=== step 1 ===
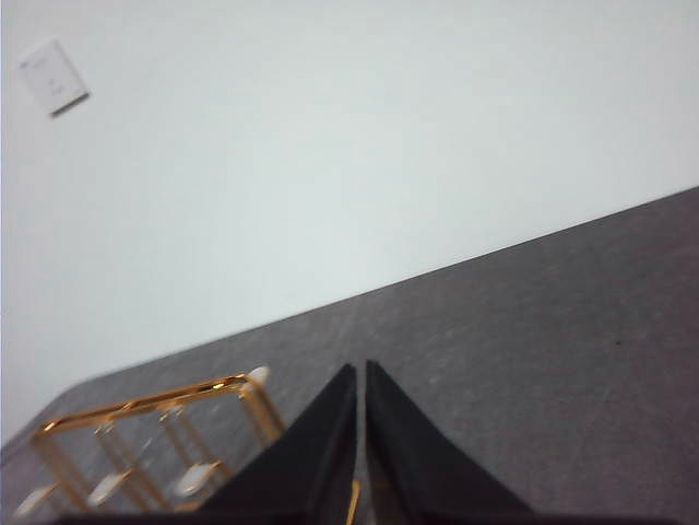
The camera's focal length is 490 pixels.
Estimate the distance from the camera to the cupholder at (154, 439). 684 mm.
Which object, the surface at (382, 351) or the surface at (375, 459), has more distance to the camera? The surface at (382, 351).
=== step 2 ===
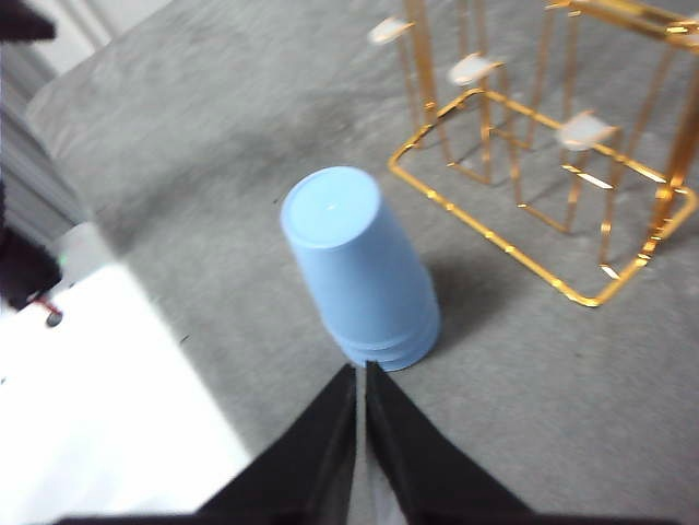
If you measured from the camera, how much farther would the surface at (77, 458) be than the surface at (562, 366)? 60 mm.
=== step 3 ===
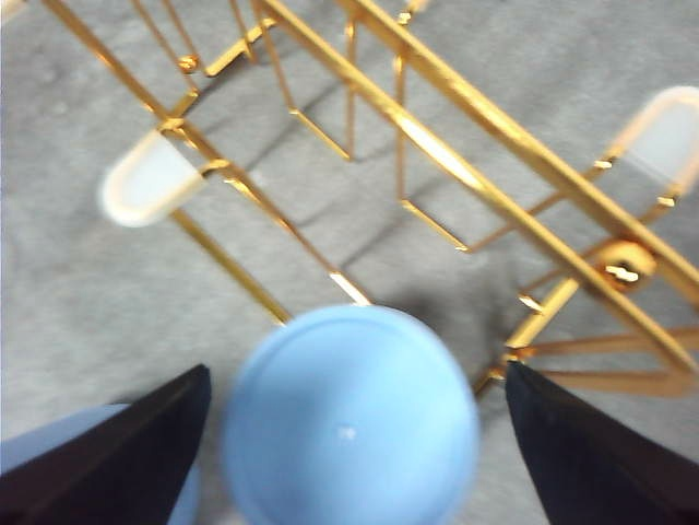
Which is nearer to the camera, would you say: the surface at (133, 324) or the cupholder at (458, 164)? The cupholder at (458, 164).
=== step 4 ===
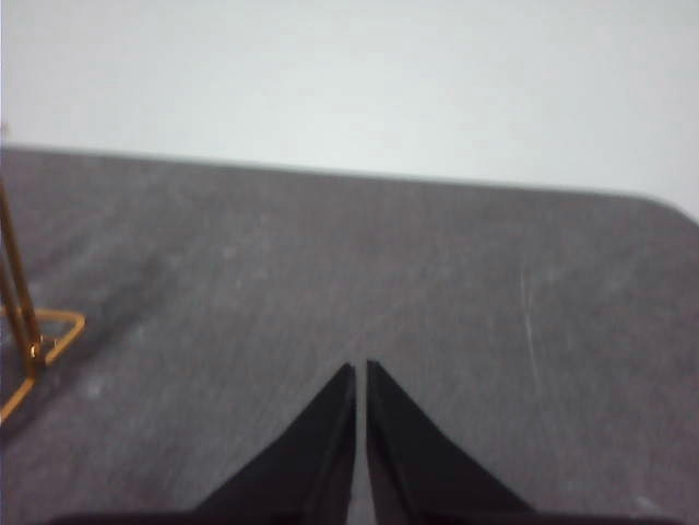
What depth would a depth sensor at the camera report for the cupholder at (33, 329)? 369 mm.
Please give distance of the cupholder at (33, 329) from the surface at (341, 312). 230 mm.
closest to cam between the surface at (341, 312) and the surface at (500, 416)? The surface at (500, 416).
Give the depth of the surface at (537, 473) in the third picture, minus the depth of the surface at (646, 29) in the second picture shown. -140 mm.
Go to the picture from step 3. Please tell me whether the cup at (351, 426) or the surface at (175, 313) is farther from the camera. The surface at (175, 313).
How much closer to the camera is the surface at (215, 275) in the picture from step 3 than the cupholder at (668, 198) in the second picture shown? 47 mm.
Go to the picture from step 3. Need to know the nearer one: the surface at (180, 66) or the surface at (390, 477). The surface at (390, 477).
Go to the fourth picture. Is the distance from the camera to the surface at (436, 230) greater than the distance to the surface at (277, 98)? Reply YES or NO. NO.
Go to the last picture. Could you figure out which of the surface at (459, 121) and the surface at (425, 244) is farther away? The surface at (459, 121).
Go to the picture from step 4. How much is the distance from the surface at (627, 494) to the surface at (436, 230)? 265 mm.
